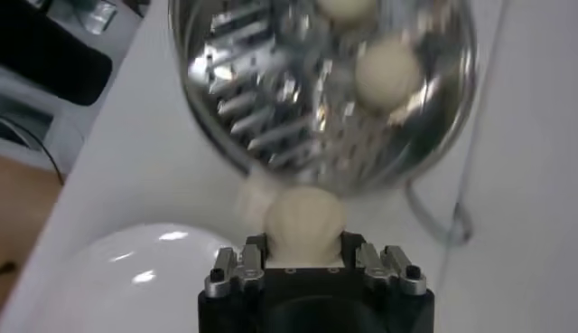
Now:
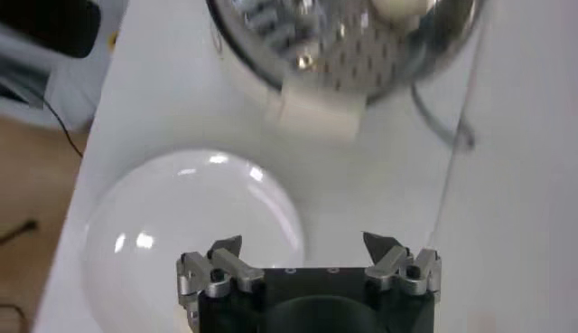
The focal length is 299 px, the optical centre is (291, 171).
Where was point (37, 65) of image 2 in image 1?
[41, 110]
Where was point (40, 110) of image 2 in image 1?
[38, 153]
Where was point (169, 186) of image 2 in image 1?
[134, 261]
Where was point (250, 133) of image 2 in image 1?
[230, 206]
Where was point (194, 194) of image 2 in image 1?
[161, 270]
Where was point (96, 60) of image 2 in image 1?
[99, 108]
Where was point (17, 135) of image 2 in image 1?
[14, 173]
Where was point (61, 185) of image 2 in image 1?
hidden
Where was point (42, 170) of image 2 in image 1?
[32, 210]
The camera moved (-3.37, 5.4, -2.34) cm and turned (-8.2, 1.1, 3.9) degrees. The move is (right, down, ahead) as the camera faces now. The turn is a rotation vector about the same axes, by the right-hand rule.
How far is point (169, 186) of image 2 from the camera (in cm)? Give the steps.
Same point in image 1: (134, 261)
Lens distortion: small
Without the rotation = (134, 261) rotated by (8.2, -1.1, -3.9) degrees = (137, 227)
Disparity in y = 227 - 186 = 41 px
Pixels from centre = 227 - 171 = 56 px
Depth = (focal length * move down - pixels from centre * move ahead) / disparity = (299 * 5.4 - 56 * (-2.34)) / 41 = (1614.6 - (-131.04)) / 41 = 1745.64 / 41 = 42.6 cm
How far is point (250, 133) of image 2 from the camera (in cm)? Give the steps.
Same point in image 1: (230, 206)
Lens distortion: small
Without the rotation = (230, 206) rotated by (8.2, -1.1, -3.9) degrees = (226, 167)
Disparity in y = 167 - 133 = 34 px
Pixels from centre = 167 - 171 = -4 px
Depth = (focal length * move down - pixels from centre * move ahead) / disparity = (299 * 5.4 - (-4) * (-2.34)) / 34 = (1614.6 - 9.36) / 34 = 1605.24 / 34 = 47.2 cm
